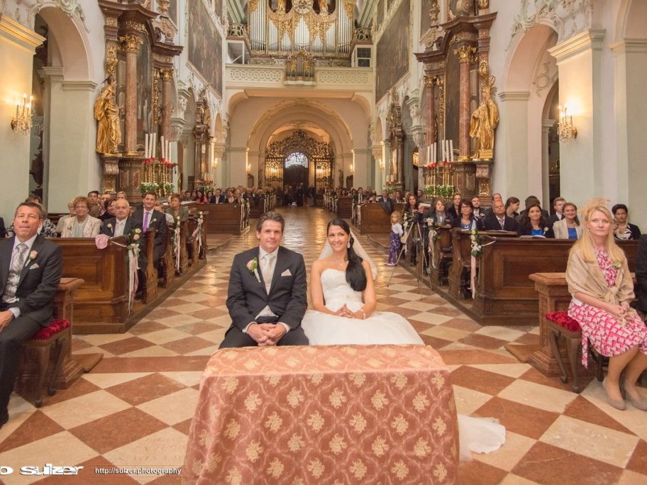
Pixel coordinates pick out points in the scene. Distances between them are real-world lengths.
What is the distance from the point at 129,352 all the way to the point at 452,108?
10.4 meters

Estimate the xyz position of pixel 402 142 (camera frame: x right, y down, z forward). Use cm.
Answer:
(313, -394, 1916)

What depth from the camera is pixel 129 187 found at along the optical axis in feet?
34.9

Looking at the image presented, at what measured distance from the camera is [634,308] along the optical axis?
160 inches

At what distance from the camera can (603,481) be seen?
2.54 meters

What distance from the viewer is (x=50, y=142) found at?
31.6 ft

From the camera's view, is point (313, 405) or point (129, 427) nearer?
point (313, 405)

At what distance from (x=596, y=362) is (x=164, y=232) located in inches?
237

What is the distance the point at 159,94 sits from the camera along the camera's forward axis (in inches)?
511

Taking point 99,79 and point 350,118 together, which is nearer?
point 99,79

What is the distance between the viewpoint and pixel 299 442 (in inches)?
76.4

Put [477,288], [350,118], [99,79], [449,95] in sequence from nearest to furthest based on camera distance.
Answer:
[477,288]
[99,79]
[449,95]
[350,118]

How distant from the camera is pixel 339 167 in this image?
32.5m

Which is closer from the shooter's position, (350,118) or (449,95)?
(449,95)

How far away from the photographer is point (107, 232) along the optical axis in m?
6.26

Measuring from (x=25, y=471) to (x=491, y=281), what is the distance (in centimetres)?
494

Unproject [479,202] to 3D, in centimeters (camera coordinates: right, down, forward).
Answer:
(345, -89, 1072)

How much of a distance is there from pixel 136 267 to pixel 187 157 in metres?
16.5

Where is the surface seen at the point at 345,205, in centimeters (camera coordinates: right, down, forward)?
(109, -184, 2437)

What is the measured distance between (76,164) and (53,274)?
6.97 meters

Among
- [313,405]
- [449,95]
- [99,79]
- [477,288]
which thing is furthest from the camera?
[449,95]

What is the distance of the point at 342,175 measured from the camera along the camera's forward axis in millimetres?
32135

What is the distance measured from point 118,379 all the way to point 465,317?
13.4 feet
